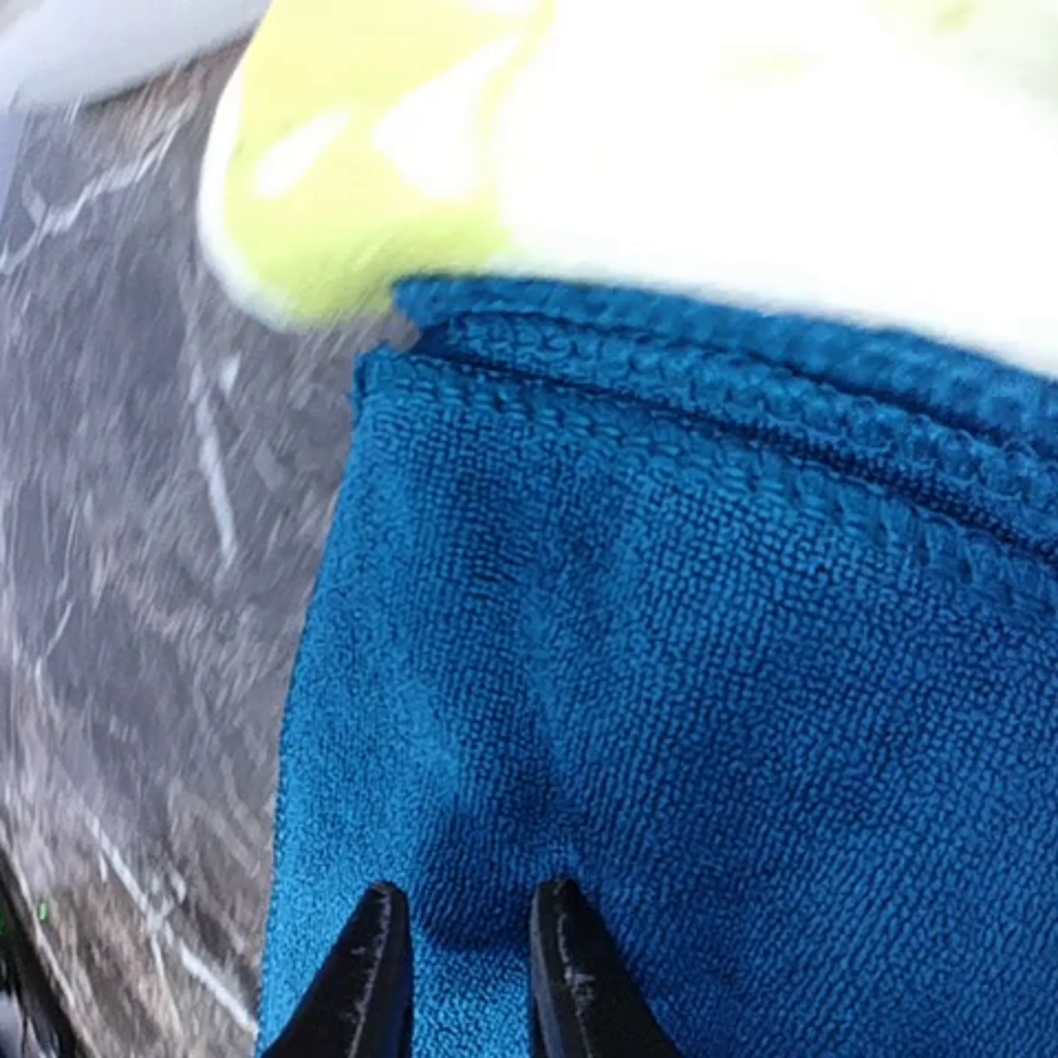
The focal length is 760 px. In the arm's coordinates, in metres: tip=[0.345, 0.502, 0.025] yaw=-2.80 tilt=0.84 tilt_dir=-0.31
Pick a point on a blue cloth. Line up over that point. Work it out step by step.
Blue cloth: pixel (776, 629)
Where the gripper would land: (471, 913)
Error right in the picture ≈ 0.040 m
Error up in the picture ≈ 0.042 m
Picture right, in the arm's axes = (cos(yaw), sin(yaw)) = (cos(-2.80), sin(-2.80)) = (-0.942, -0.335)
Picture up, in the arm's axes = (-sin(yaw), cos(yaw)) = (0.335, -0.942)
Move = error right * picture right + error up * picture up = 0.040 * (-0.942, -0.335) + 0.042 * (0.335, -0.942) = (-0.024, -0.053) m
Target = tip + move = (0.345, 0.502) + (-0.024, -0.053) = (0.321, 0.449) m
Distance to move = sqrt((-0.024)^2 + (-0.053)^2) = 0.058 m
Lined up to begin with (within 0.02 m)? 0.058 >= 0.02, so no
